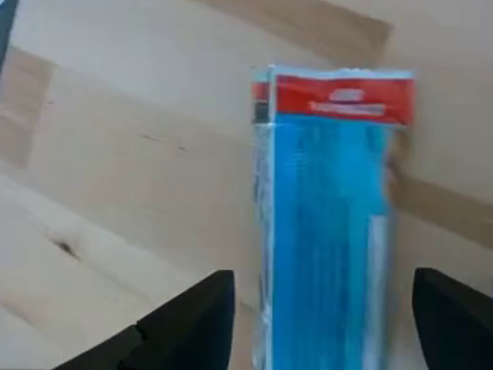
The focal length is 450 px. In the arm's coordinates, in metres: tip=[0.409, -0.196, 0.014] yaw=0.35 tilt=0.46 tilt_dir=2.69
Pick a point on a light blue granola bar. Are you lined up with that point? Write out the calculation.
Light blue granola bar: pixel (317, 237)
Going straight down, the gripper lands at: (327, 291)
Gap right in the picture ≈ -0.002 m
Gap up in the picture ≈ 0.013 m
Picture right, in the arm's axes = (cos(yaw), sin(yaw)) = (cos(0.35), sin(0.35)) = (0.939, 0.343)
Picture up, in the arm's axes = (-sin(yaw), cos(yaw)) = (-0.343, 0.939)
Move = gap right × picture right + gap up × picture up = -0.002 × (0.939, 0.343) + 0.013 × (-0.343, 0.939) = (-0.006, 0.012) m
Target = tip + move = (0.409, -0.196) + (-0.006, 0.012) = (0.403, -0.184) m
Length of the move = √((-0.006)² + 0.012²) = 0.013 m
Lined up (within 0.02 m)? 0.013 < 0.02, so yes
